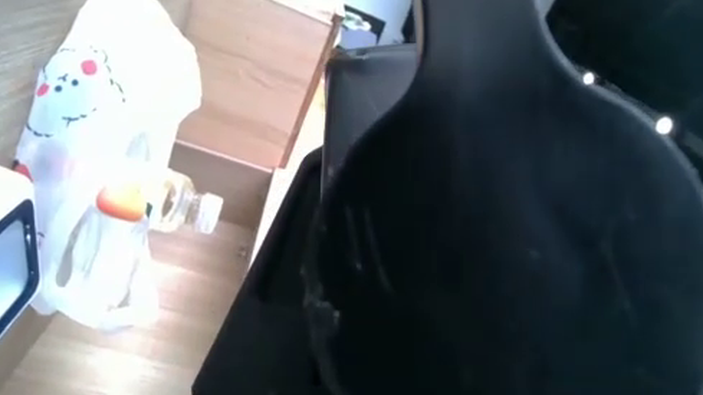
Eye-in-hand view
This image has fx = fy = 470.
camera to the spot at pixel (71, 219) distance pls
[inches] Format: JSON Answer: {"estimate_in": 17.3}
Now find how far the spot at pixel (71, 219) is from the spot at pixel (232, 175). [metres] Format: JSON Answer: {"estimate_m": 0.530}
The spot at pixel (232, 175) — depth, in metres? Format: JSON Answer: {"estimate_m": 0.966}
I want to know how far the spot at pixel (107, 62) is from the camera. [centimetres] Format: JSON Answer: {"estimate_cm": 42.2}
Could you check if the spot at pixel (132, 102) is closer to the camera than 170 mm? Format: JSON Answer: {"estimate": false}
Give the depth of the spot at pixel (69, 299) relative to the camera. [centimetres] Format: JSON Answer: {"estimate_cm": 49.5}
